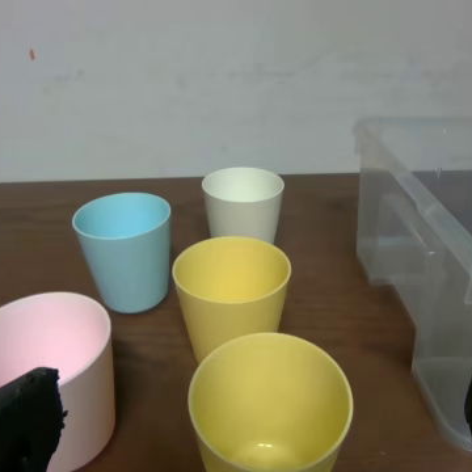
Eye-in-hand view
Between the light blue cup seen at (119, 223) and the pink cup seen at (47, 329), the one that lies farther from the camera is the light blue cup.
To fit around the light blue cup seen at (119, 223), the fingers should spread 6.6 centimeters.
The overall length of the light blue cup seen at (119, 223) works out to 9.9 centimeters.
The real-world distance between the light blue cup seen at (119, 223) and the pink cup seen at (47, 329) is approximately 12.6 centimeters.
